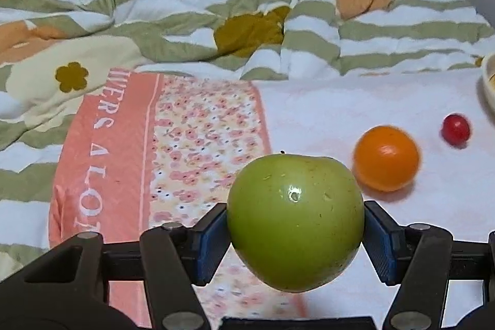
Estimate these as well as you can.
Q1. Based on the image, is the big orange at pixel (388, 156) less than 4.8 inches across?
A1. yes

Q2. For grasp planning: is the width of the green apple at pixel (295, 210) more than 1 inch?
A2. yes

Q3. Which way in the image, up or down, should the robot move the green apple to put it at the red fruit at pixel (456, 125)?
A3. up

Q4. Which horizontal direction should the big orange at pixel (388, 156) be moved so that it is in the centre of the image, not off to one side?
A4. left

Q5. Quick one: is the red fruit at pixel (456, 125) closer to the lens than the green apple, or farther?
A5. farther

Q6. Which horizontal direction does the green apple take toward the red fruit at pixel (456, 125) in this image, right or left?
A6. right

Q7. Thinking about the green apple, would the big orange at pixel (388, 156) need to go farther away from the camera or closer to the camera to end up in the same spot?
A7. closer

